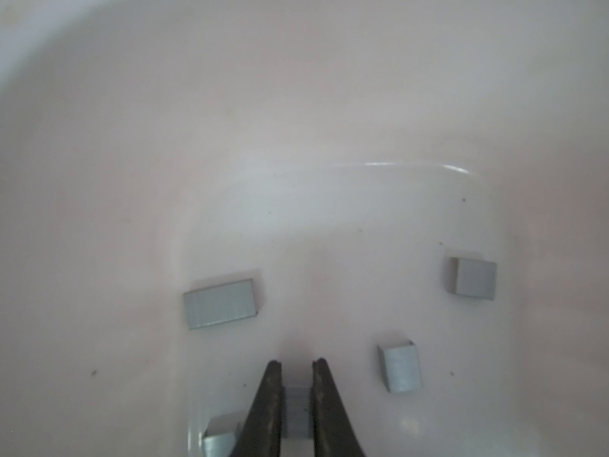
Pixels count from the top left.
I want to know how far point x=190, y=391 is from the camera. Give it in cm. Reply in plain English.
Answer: I'd estimate 9.9 centimetres.
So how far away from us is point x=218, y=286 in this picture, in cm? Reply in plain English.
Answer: Looks like 9.5 centimetres.
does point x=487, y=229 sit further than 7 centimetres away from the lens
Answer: yes
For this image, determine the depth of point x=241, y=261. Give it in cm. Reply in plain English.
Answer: Close to 10.0 centimetres.
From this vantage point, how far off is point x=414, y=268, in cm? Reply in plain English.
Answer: It's about 10.0 centimetres away.
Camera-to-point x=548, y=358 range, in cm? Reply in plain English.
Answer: 9.8 centimetres, roughly.
